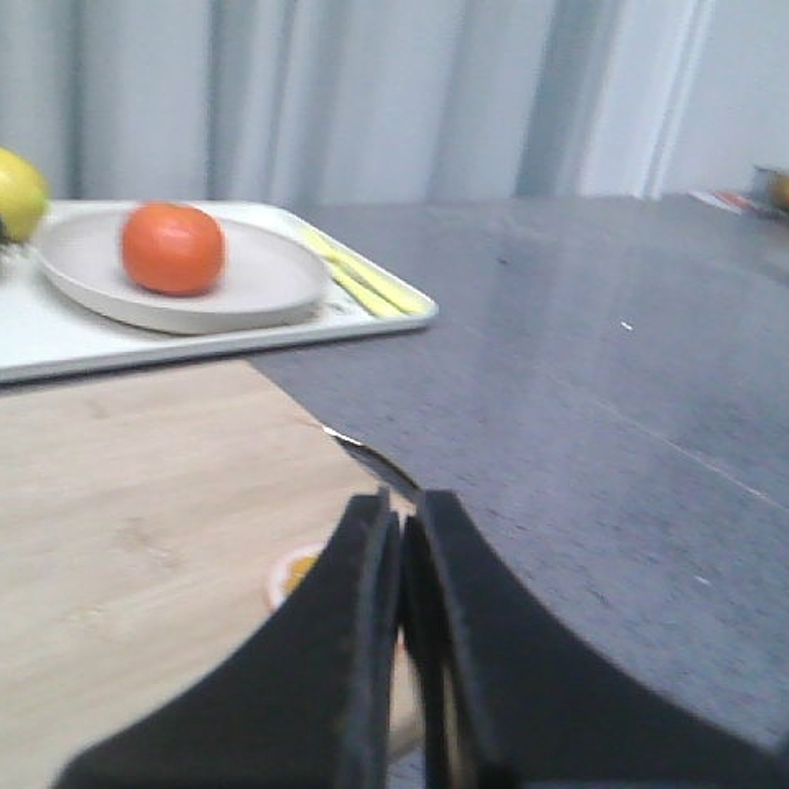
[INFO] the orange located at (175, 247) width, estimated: 67 mm.
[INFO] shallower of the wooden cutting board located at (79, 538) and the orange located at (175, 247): The wooden cutting board.
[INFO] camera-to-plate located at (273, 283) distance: 630 mm.
